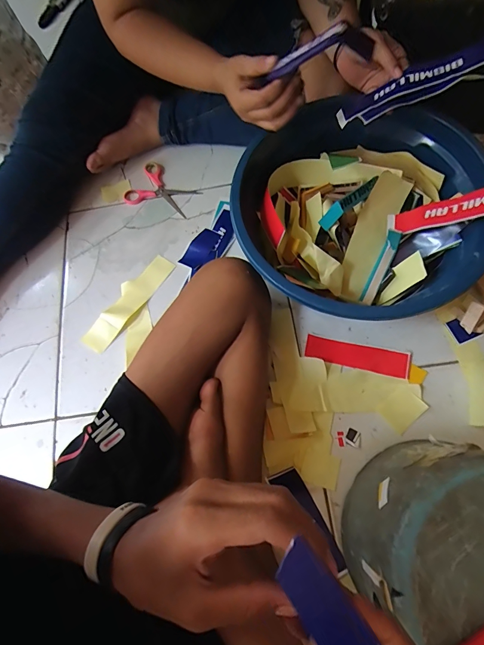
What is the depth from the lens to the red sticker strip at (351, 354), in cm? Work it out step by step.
Opposite edges: (305, 346), (410, 367)
Physical size across the line of sight ≈ 16.8 cm
Apparent size = √((410 - 305)² + (367 - 346)²) = 107 px
Focal length ≈ 340 px
Depth = focal length × physical size / apparent size = 340 × 16.8 / 107 = 53.4 cm
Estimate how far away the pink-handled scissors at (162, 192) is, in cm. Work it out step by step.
Opposite edges: (149, 162), (195, 195)
Physical size across the line of sight ≈ 11.2 cm
Apparent size = √((195 - 149)² + (195 - 162)²) = 57 px
Depth = focal length × physical size / apparent size = 340 × 11.2 / 57 = 66.8 cm
